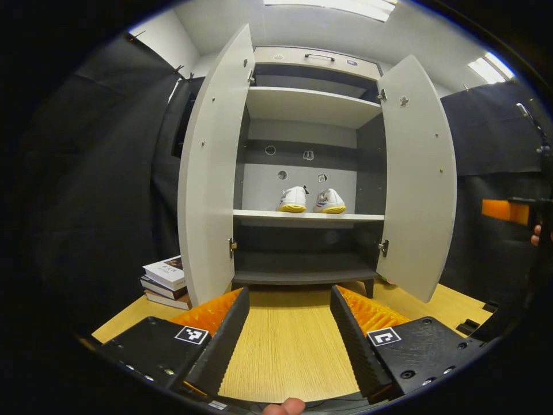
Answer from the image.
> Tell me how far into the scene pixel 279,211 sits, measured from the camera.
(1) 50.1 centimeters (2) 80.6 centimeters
1
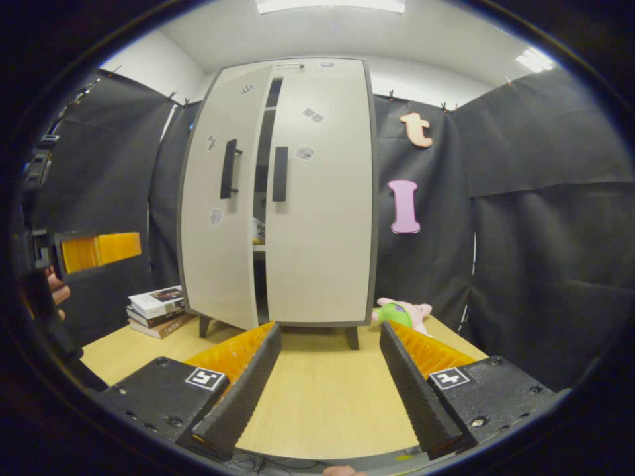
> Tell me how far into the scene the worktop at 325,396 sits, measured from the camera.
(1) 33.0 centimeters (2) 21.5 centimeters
1
